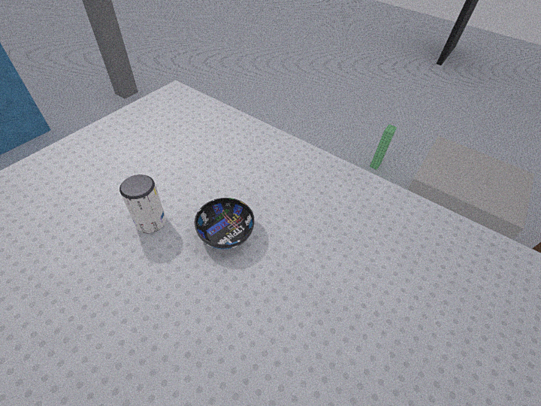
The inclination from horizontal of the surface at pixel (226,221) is 0°.
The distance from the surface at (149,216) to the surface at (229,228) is 0.17 m.
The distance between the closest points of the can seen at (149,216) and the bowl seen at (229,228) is 0.07 m.
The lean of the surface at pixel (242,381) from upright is 90°.
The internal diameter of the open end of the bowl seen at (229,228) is 0.12 m.
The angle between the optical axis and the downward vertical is 40°.
